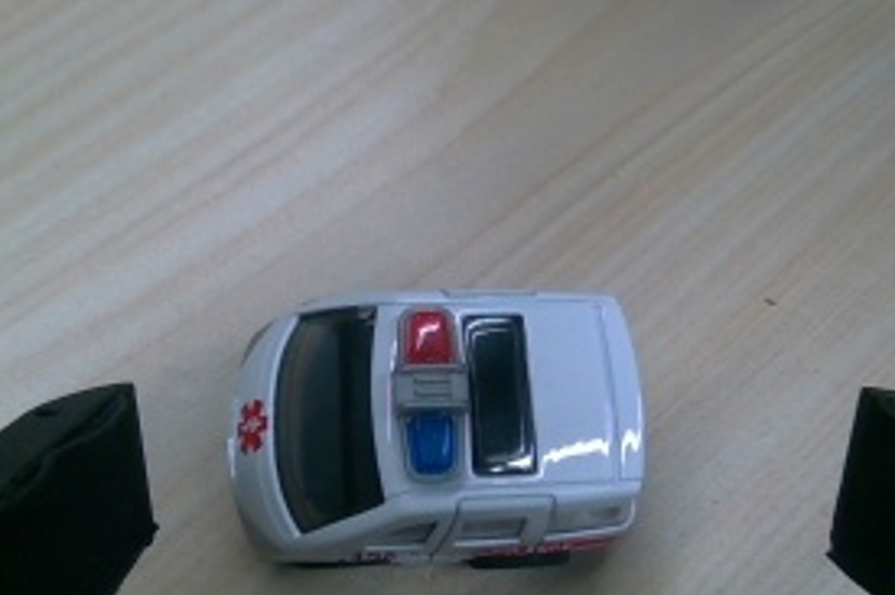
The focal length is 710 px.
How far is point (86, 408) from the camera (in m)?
0.077
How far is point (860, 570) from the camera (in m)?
0.081
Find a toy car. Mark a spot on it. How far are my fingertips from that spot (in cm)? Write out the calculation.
Where the fingertips would meet: pixel (486, 421), depth: about 11.4 cm
Toy car: pixel (437, 411), depth: about 10.3 cm
Forward = object depth - fingertip depth = 10.3 - 11.4 = -1.1 cm
Right of the fingertips: about -0.8 cm
Down from the fingertips: about -0.2 cm
Straight-line distance = sqrt(forward^2 + right^2 + down^2) = sqrt((-1.1)^2 + (-0.8)^2 + (-0.2)^2) = 1.4 cm
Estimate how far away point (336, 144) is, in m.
0.143
